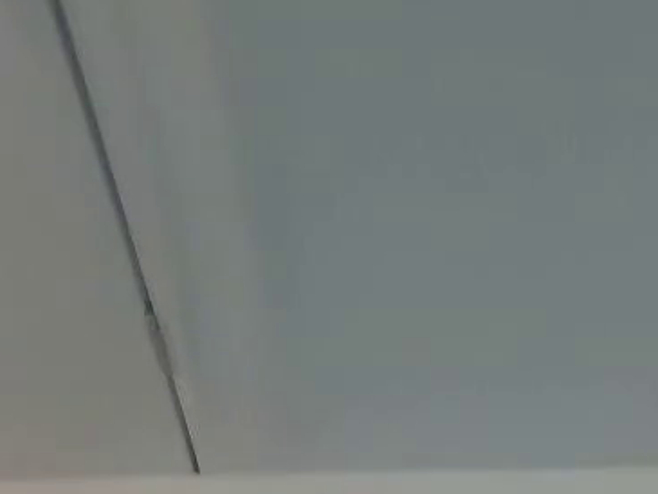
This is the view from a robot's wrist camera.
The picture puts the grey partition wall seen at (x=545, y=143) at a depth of 42.8 cm.
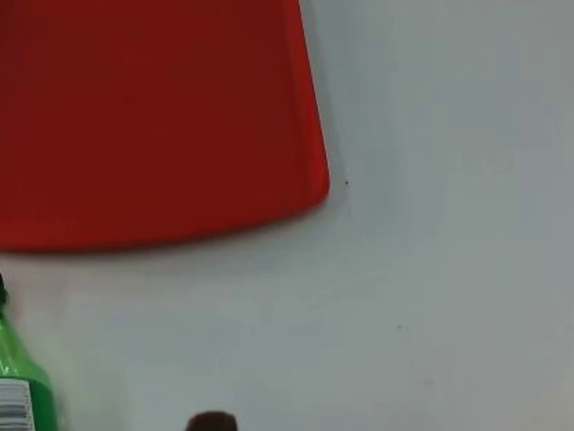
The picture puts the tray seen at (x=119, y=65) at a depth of 61.8 cm.
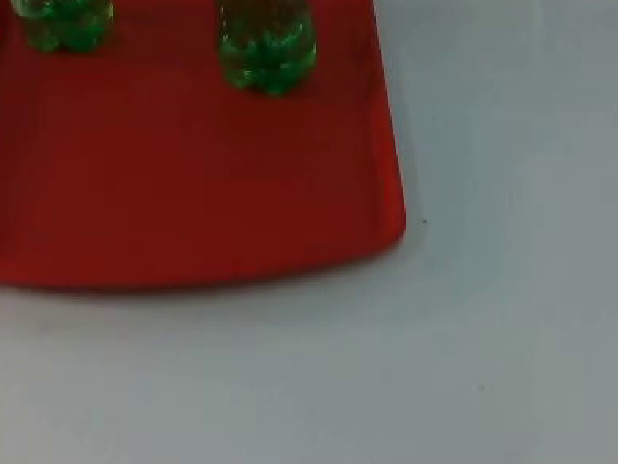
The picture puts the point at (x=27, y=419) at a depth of 45.4 cm.
